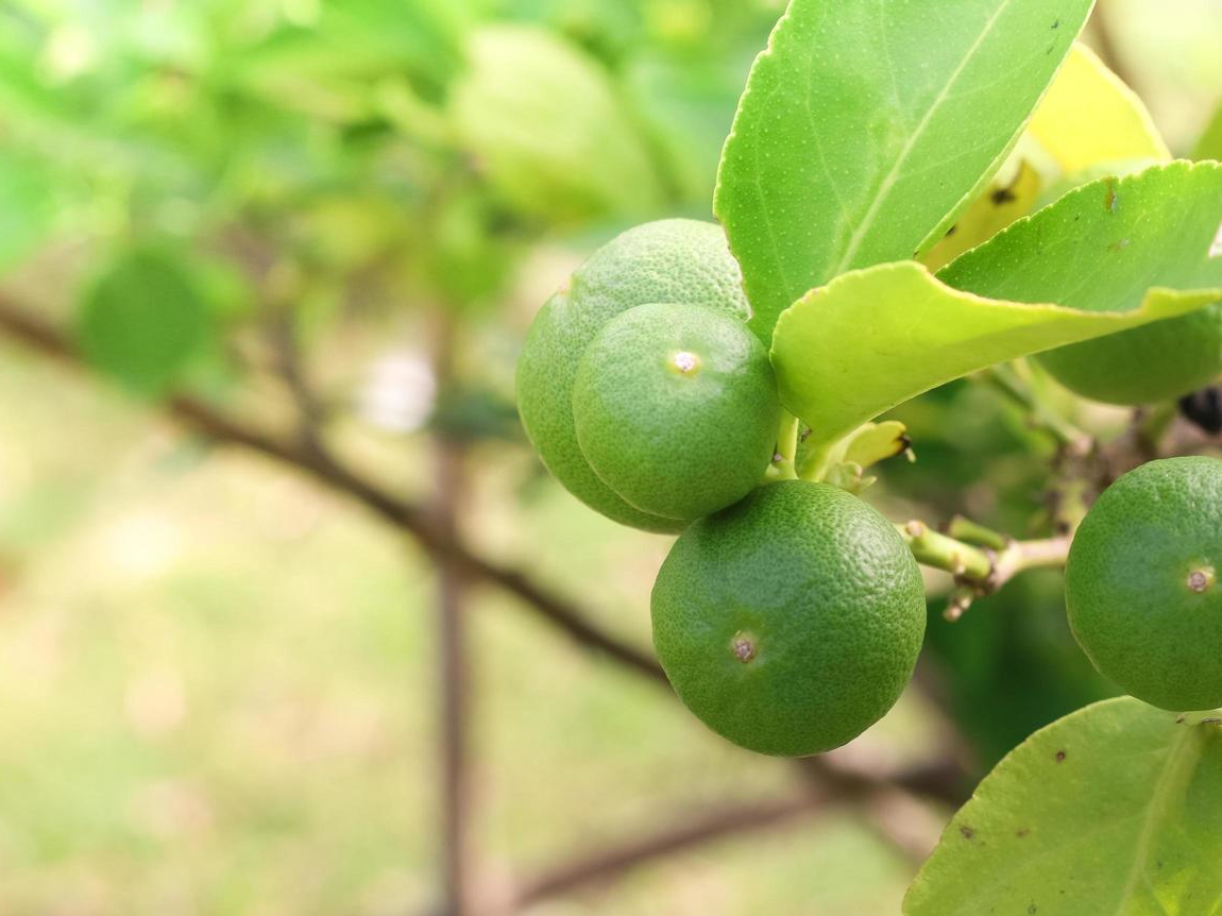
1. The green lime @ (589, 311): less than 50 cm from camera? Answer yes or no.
yes
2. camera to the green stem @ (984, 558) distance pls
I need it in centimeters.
32.9
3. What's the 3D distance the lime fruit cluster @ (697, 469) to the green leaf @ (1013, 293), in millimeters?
50
